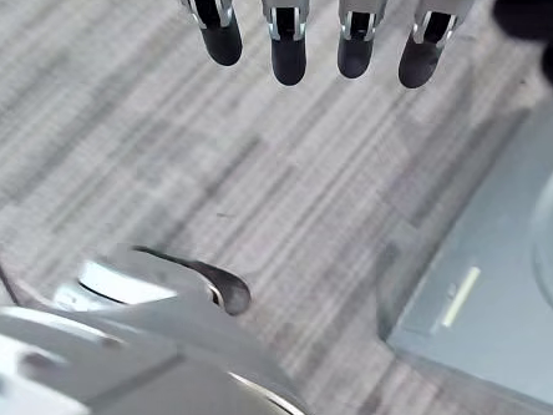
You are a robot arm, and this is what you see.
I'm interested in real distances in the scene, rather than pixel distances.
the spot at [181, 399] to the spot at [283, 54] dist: 13 centimetres
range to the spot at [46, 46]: 65 centimetres
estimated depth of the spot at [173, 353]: 17 centimetres
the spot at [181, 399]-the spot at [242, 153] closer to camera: the spot at [181, 399]
